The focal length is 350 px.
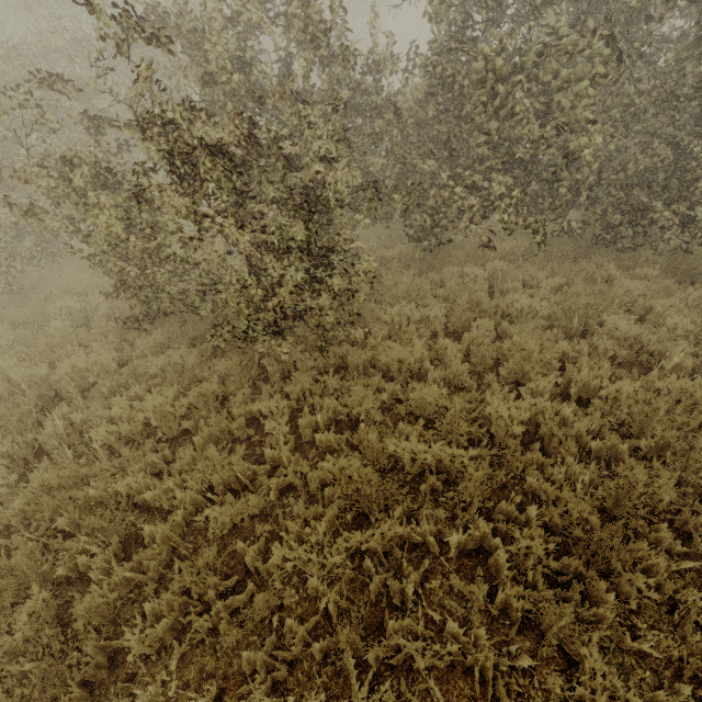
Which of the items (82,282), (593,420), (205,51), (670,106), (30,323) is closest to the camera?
(593,420)

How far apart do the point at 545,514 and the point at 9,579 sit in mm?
5528

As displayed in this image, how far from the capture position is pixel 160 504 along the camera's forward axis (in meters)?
4.30

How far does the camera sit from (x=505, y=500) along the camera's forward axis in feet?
13.2

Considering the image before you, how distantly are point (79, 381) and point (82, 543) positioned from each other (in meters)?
3.38

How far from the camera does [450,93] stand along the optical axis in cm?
579

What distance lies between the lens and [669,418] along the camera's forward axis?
4.54 metres

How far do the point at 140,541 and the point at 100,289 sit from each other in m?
6.91

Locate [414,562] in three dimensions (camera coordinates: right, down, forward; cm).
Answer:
(65, 216, 360)

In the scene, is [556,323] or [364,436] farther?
[556,323]

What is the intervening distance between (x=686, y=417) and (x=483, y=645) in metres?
3.59

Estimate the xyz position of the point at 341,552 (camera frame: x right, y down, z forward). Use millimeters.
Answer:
(-96, 2071, 3611)

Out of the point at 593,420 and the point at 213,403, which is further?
the point at 213,403

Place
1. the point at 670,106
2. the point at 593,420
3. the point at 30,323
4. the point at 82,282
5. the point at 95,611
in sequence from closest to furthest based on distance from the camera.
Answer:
the point at 95,611 < the point at 593,420 < the point at 670,106 < the point at 30,323 < the point at 82,282

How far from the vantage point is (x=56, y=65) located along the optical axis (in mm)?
9641

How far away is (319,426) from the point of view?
16.4ft

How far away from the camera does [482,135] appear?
532cm

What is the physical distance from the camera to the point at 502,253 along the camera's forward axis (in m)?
8.54

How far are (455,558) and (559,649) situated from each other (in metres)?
1.02

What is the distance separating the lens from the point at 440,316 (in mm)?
6426

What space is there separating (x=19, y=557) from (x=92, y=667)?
51.4 inches

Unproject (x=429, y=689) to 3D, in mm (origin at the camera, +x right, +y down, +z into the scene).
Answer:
(614, 2647, 2746)

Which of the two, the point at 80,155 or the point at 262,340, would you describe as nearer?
the point at 262,340
